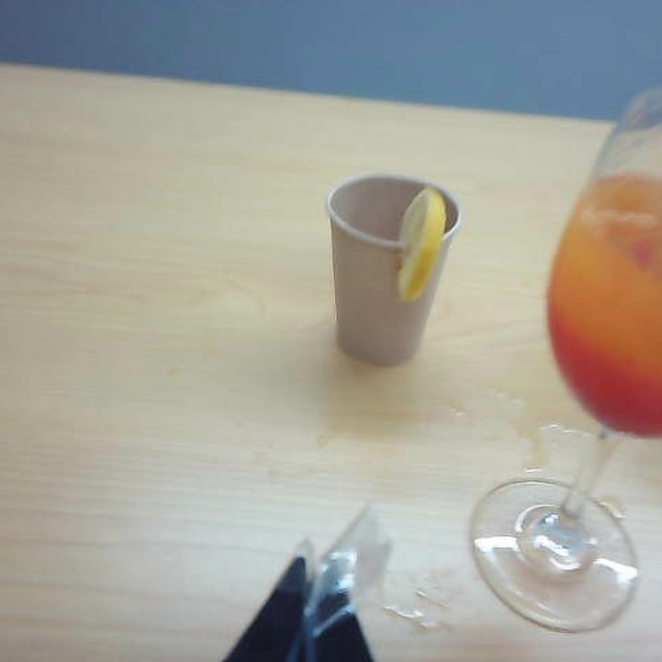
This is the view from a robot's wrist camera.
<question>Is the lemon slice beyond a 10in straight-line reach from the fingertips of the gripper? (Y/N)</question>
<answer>N</answer>
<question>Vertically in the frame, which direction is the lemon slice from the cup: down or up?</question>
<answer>up</answer>
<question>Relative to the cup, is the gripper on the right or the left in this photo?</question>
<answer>left</answer>
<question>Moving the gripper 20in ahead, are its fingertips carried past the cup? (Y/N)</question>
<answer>Y</answer>
